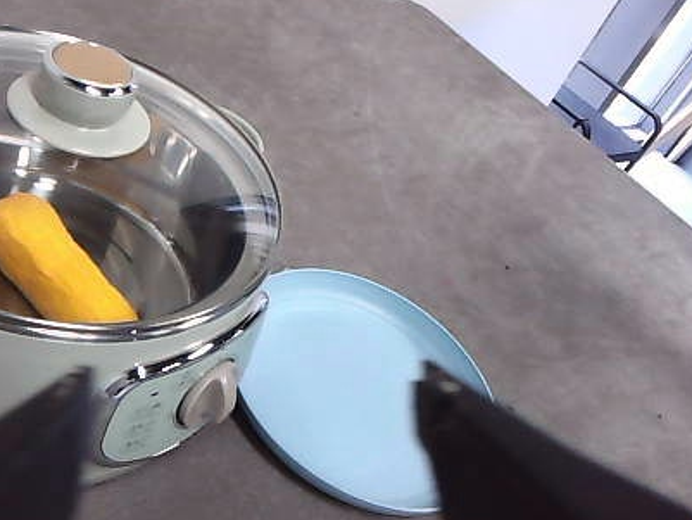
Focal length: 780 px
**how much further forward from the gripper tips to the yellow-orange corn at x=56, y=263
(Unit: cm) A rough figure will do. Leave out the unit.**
26

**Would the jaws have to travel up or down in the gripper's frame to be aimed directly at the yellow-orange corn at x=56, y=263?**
down

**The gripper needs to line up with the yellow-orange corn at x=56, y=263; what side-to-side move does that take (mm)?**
left: 105

